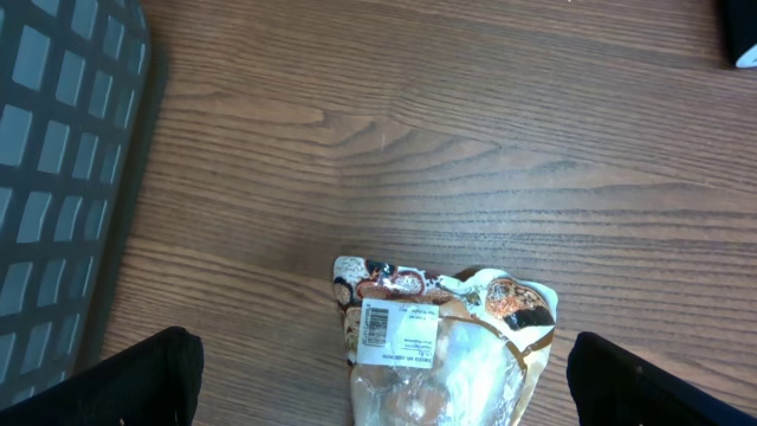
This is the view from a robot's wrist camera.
**Figure out whether the packet lies left or right of the hand.**
It's right for the packet.

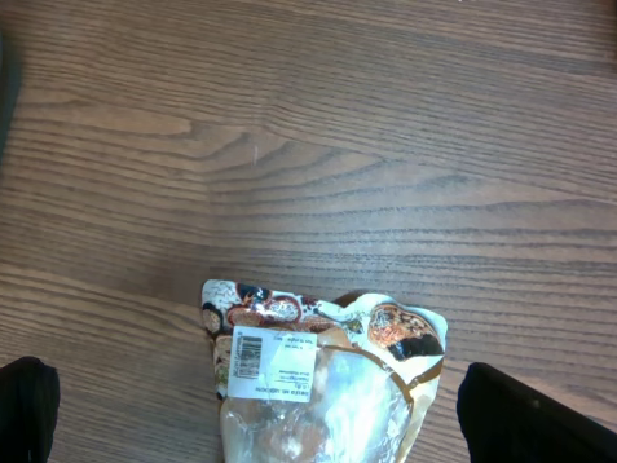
**Figure out whether the packet lies left or right of the hand.**
It's right for the packet.

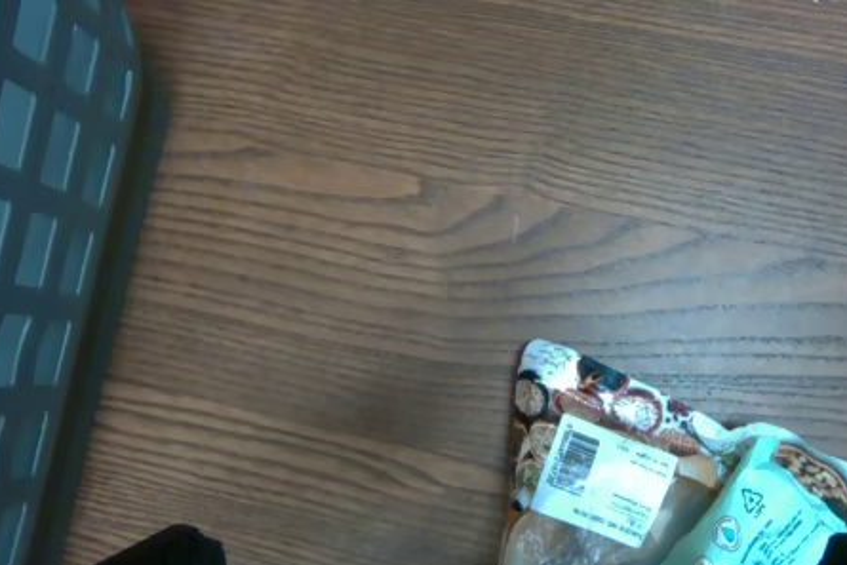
**Figure out whether the white barcode label at pixel (608, 474) lies left or right of the hand.**
It's right for the white barcode label at pixel (608, 474).

